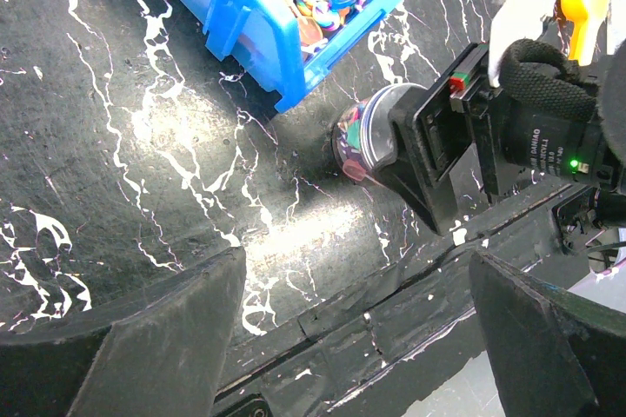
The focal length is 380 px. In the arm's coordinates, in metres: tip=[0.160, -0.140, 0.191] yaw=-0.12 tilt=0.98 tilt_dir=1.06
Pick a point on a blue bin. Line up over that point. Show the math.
Blue bin: pixel (249, 26)
Going straight down, the gripper lands at: (248, 233)
Offset right in the picture ≈ -0.019 m
Offset up in the picture ≈ 0.132 m
Picture right, in the arm's axes = (cos(yaw), sin(yaw)) = (cos(-0.12), sin(-0.12)) = (0.993, -0.120)
Picture up, in the arm's axes = (-sin(yaw), cos(yaw)) = (0.120, 0.993)
Move = offset right × picture right + offset up × picture up = -0.019 × (0.993, -0.120) + 0.132 × (0.120, 0.993) = (-0.003, 0.133) m
New position = tip + move = (0.160, -0.140) + (-0.003, 0.133) = (0.157, -0.007) m
Distance to move = √((-0.003)² + 0.133²) = 0.133 m
Lined up to begin with (within 0.02 m)? 0.133 ≥ 0.02, so no
